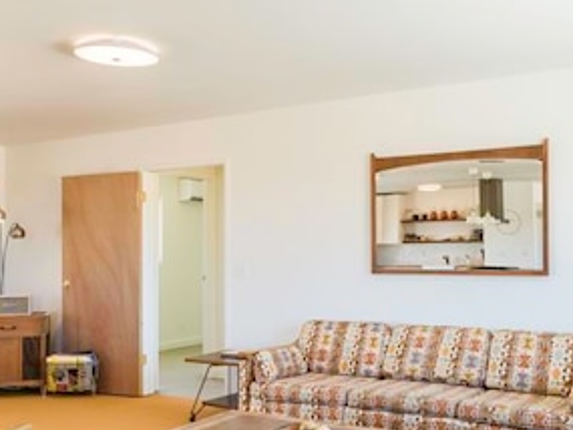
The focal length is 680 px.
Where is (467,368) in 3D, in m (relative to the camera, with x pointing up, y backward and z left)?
(-0.95, -4.07, -1.12)

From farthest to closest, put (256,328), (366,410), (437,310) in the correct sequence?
(256,328) > (437,310) > (366,410)

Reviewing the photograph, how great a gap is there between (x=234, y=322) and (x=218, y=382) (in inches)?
41.4

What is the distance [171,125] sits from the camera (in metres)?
6.15

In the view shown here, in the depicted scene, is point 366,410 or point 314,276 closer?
point 366,410

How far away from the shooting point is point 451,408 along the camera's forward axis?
11.8 feet

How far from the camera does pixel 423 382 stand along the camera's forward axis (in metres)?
4.17

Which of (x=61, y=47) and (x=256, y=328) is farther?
(x=256, y=328)

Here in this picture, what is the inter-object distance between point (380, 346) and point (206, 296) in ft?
10.3

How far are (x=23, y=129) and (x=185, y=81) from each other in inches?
93.0

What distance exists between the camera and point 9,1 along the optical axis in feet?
11.1

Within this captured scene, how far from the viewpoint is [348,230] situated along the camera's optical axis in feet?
16.7

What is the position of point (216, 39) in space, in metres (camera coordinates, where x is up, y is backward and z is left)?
(0.92, -3.87, 0.36)

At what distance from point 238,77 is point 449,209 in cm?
164

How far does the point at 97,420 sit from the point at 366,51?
3.33m

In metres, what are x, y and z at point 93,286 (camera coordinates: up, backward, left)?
(-0.69, -6.52, 1.77)

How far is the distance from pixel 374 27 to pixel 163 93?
1.98 m

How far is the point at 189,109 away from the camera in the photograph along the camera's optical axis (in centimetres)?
560

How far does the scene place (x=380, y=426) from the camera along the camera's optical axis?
12.5ft

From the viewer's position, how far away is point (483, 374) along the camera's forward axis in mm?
4002

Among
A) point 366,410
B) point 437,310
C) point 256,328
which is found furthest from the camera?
point 256,328

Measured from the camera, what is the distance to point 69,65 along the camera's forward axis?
14.5 ft

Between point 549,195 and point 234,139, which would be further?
point 234,139
